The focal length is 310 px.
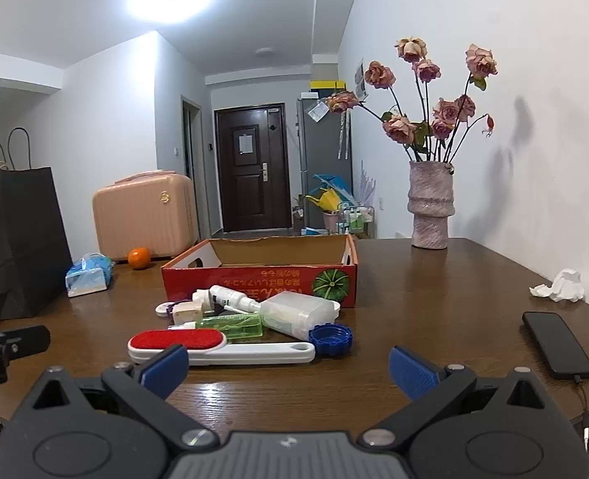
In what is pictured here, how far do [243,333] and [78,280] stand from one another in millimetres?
466

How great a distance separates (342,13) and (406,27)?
1680 millimetres

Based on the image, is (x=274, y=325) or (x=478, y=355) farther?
(x=274, y=325)

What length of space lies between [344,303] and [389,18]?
176.0 cm

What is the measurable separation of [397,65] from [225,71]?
3.753 metres

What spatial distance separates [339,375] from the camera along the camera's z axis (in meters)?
0.308

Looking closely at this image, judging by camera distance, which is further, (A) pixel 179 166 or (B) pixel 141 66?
(A) pixel 179 166

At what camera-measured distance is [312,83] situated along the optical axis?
3280mm

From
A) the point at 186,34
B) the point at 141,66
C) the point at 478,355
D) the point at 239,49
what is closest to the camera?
the point at 478,355

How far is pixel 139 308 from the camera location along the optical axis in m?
0.507

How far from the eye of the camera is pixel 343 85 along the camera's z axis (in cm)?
318.6

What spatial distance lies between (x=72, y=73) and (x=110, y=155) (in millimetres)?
1328

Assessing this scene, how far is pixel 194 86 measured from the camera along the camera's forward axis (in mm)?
3949

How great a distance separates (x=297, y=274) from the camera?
47.3 centimetres

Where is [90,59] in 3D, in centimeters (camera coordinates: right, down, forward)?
(-231.4, -218.5, 253.3)

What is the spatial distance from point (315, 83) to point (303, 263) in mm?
3197

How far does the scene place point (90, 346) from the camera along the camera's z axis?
1.213ft

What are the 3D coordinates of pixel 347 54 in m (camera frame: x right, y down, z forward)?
(0.557, -1.971, 2.805)

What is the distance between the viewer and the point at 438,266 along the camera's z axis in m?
0.648

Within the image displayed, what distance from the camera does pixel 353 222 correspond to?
7.423ft

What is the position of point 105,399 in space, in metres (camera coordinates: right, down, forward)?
(-0.056, 0.046, 0.069)

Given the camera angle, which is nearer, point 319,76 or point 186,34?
point 186,34

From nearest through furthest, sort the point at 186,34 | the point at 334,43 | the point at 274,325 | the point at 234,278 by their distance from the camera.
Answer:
the point at 274,325
the point at 234,278
the point at 186,34
the point at 334,43
